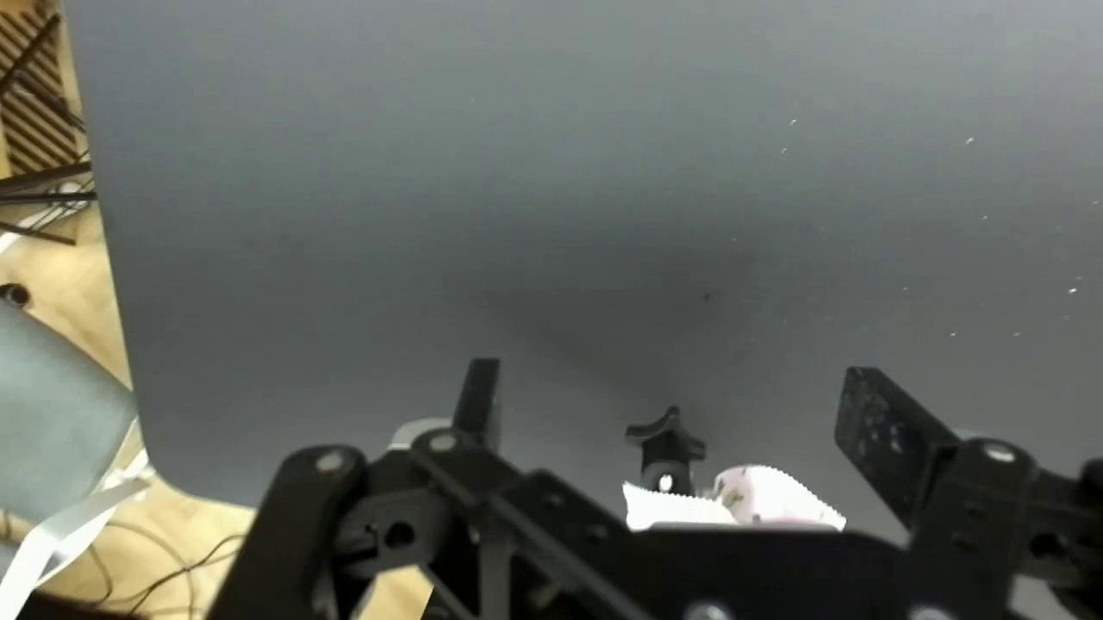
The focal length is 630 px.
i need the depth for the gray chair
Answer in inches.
44.5

